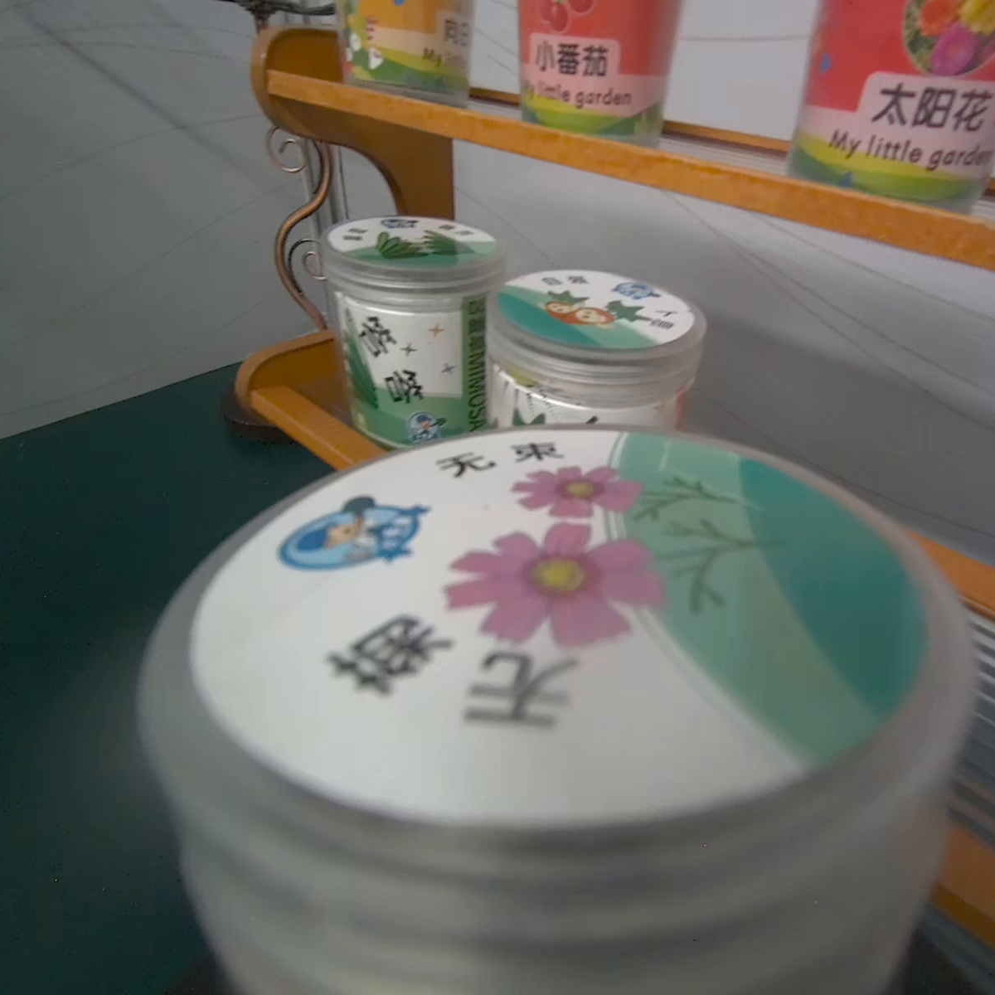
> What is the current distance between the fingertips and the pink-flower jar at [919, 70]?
The distance from the fingertips to the pink-flower jar at [919, 70] is 174 millimetres.
